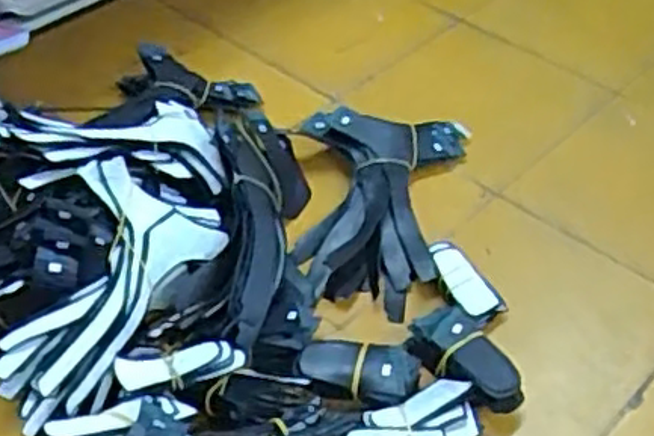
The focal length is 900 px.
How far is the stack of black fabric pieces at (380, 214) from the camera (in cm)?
76.0
